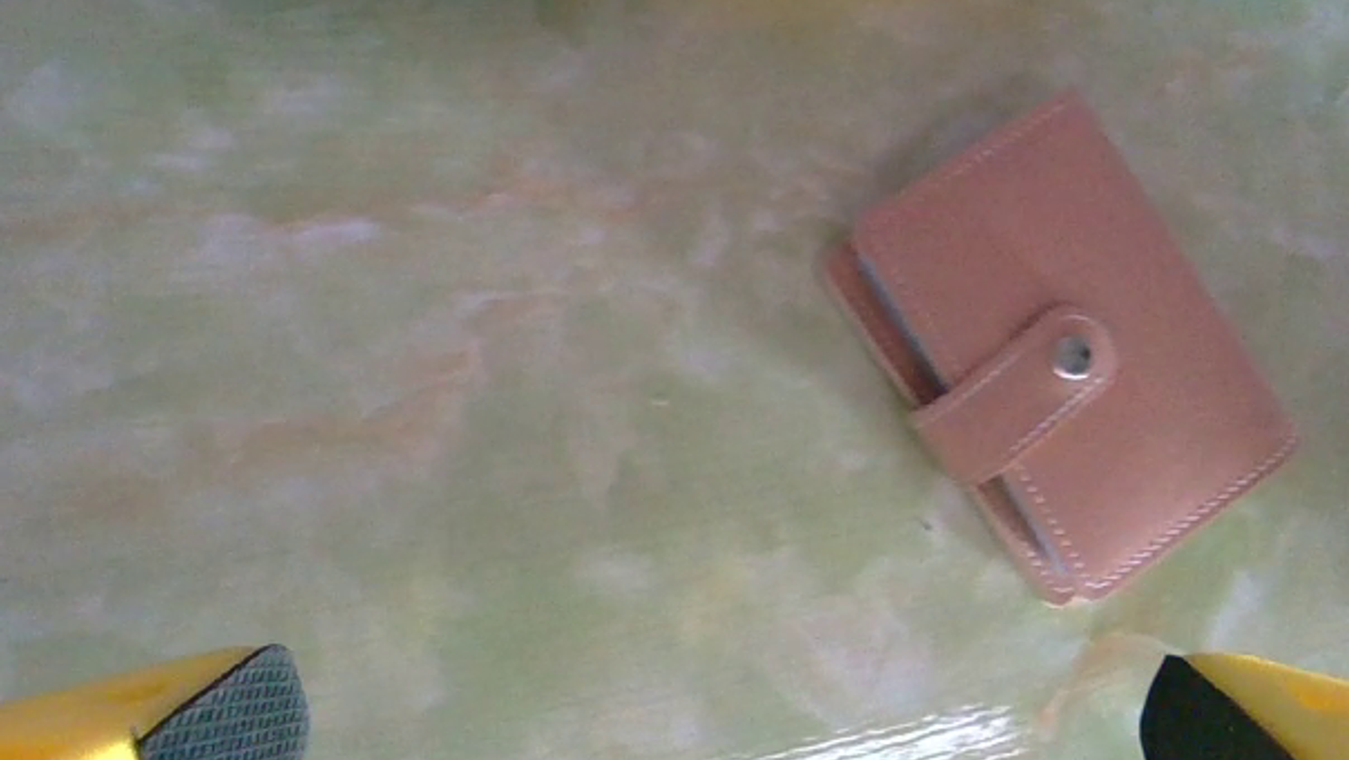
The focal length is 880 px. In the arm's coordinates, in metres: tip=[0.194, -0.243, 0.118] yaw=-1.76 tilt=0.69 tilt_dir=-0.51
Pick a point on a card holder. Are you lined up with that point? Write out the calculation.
Card holder: at (1079, 385)
Spot straight below the gripper: (612, 562)
Offset right in the picture ~ 0.101 m
Offset up in the picture ~ 0.041 m
Picture right, in the arm's axes = (cos(yaw), sin(yaw)) = (cos(-1.76), sin(-1.76)) = (-0.188, -0.982)
Picture up, in the arm's axes = (-sin(yaw), cos(yaw)) = (0.982, -0.188)
Move = offset right * picture right + offset up * picture up = 0.101 * (-0.188, -0.982) + 0.041 * (0.982, -0.188) = (0.021, -0.107) m
Target = tip + move = (0.194, -0.243) + (0.021, -0.107) = (0.215, -0.350) m
Length of the move = sqrt(0.021**2 + (-0.107)**2) = 0.109 m
Lined up (within 0.02 m)? 0.109 >= 0.02, so no
